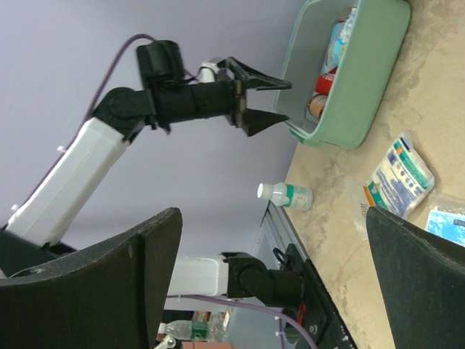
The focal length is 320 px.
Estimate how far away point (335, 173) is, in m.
0.541
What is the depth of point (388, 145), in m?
0.423
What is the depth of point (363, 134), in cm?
46.9
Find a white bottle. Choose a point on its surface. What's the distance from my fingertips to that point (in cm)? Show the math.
Where the fingertips would meet: at (273, 211), depth: about 15.0 cm
White bottle: at (289, 195), depth: about 58.8 cm
Ahead = object depth - fingertip depth = 58.8 - 15.0 = 43.8 cm
Right of the fingertips: about 2.5 cm
Down from the fingertips: about 1.5 cm
Straight-line distance = sqrt(ahead^2 + right^2 + down^2) = sqrt(43.8^2 + 2.5^2 + 1.5^2) = 43.9 cm
